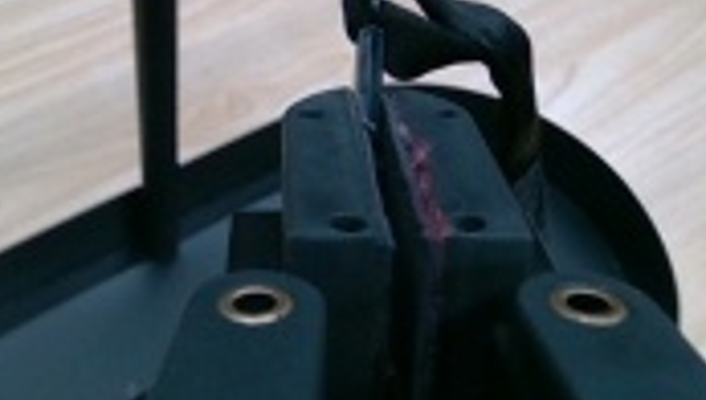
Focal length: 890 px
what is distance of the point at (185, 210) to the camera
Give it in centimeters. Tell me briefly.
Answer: 31.9 cm, roughly.
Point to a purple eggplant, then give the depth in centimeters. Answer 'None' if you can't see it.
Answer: None
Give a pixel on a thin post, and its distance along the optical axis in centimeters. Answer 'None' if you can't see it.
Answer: (157, 63), 22.9 cm
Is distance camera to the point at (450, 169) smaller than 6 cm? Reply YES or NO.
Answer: NO
